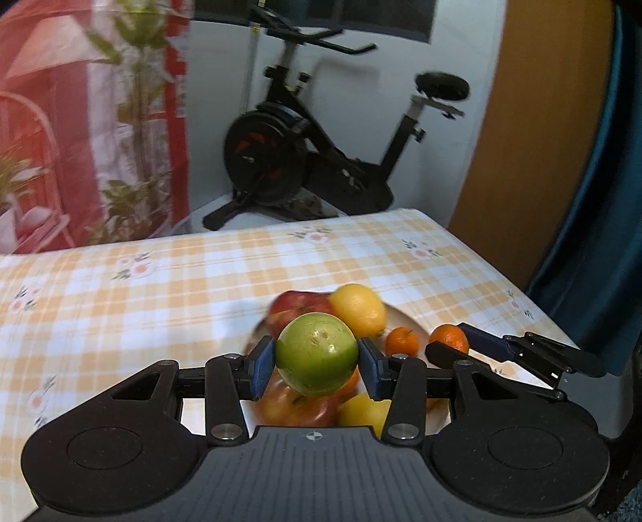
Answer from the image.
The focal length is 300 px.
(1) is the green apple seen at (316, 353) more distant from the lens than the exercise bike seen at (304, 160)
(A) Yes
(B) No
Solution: (B)
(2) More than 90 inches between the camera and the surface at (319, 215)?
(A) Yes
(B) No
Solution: (B)
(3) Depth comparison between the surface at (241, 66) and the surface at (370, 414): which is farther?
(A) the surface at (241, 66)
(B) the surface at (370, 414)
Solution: (A)
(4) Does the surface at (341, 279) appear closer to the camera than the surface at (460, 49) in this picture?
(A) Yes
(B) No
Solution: (A)
